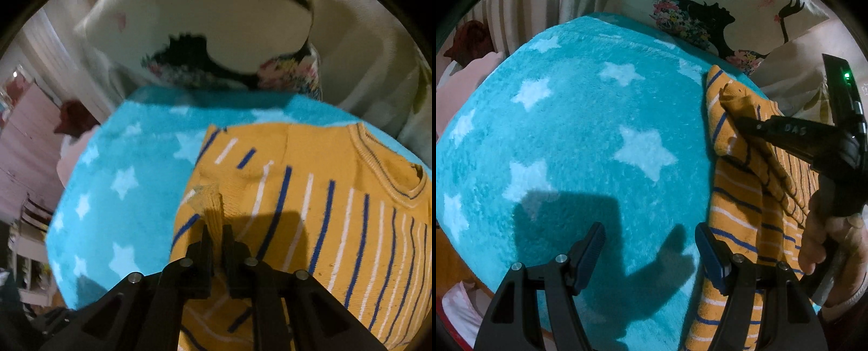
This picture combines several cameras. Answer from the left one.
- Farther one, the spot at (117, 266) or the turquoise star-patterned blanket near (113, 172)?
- The turquoise star-patterned blanket near (113, 172).
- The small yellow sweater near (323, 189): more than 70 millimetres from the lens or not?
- Yes.
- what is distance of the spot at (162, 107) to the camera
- 246 millimetres.
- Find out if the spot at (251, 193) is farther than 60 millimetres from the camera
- Yes.
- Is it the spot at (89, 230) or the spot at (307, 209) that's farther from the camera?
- The spot at (89, 230).
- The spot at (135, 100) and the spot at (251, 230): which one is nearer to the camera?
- The spot at (251, 230).
